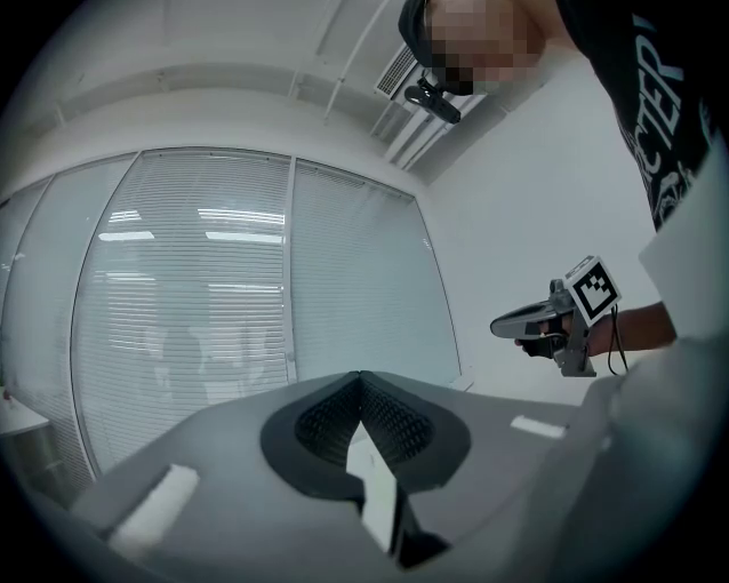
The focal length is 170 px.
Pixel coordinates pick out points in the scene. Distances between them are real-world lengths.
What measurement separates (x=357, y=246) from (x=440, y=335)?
0.785 metres

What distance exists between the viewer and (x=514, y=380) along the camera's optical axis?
0.845m

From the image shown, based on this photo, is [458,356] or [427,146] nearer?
[458,356]

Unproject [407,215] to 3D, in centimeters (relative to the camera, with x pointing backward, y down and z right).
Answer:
(-129.2, -60.9, 34.3)

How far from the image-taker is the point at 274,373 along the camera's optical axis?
0.591m

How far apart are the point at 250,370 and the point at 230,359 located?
8.9cm

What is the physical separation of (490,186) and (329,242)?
4.588 feet

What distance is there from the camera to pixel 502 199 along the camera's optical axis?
1.042 metres

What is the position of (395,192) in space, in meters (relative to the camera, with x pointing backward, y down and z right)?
(-1.329, -0.838, 0.266)

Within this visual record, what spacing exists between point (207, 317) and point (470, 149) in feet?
7.688

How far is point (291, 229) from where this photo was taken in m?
0.796

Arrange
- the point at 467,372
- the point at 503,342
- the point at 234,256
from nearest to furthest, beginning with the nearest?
the point at 234,256
the point at 503,342
the point at 467,372

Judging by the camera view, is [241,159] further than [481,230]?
No

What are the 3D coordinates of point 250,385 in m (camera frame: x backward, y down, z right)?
(-0.534, 0.357, -0.428)

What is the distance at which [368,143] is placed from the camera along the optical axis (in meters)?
1.396

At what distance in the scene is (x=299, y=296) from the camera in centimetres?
72.8

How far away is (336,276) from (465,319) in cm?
102.2

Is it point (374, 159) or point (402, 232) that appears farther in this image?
point (374, 159)

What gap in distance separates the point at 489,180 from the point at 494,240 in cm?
57.1

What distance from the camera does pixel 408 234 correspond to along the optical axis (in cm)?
121.7

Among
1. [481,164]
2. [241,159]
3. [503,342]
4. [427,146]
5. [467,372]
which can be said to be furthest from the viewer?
[427,146]

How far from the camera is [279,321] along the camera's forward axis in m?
0.656

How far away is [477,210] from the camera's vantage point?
1213 millimetres
